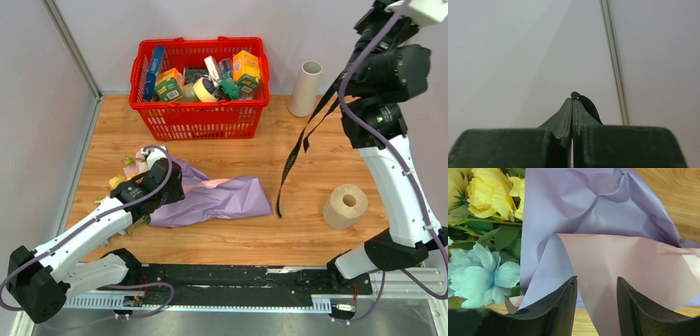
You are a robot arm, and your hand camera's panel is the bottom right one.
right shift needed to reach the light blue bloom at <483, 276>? Nope
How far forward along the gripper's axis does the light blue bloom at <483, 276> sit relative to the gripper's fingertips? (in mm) Estimated 7 millimetres.
